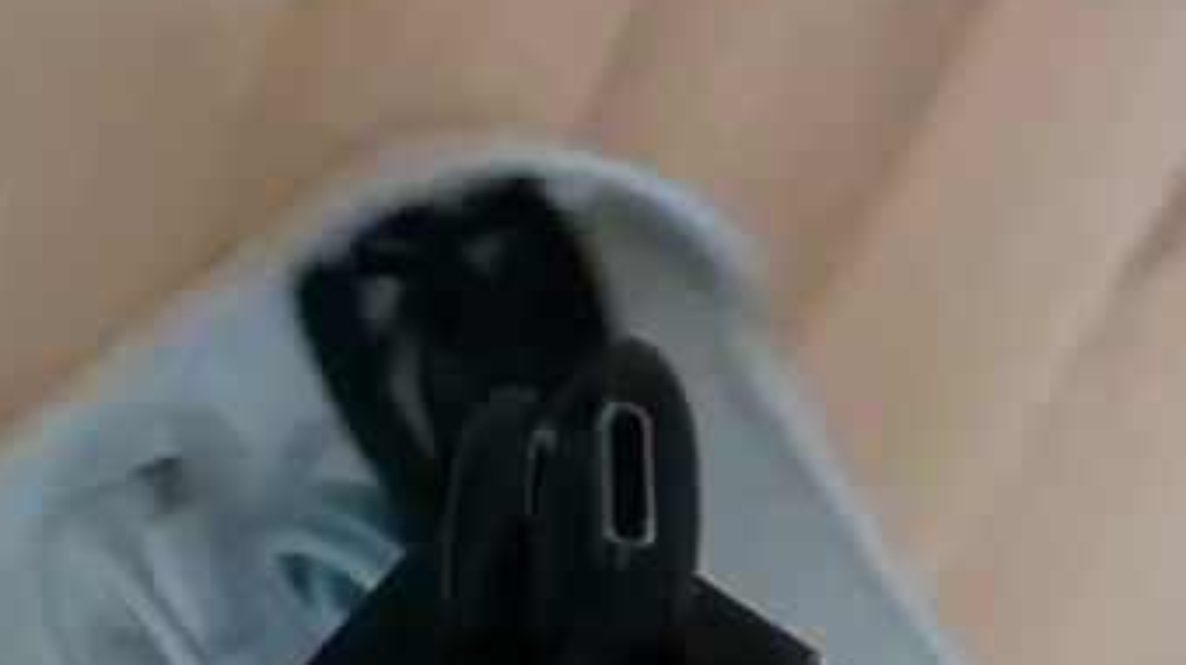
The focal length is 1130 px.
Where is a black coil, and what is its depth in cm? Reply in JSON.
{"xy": [435, 309], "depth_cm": 16.4}
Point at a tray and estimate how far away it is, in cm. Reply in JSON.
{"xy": [19, 610], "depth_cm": 17.5}
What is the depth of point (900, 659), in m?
0.195
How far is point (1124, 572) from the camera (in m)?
0.198
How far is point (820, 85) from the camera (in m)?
0.165
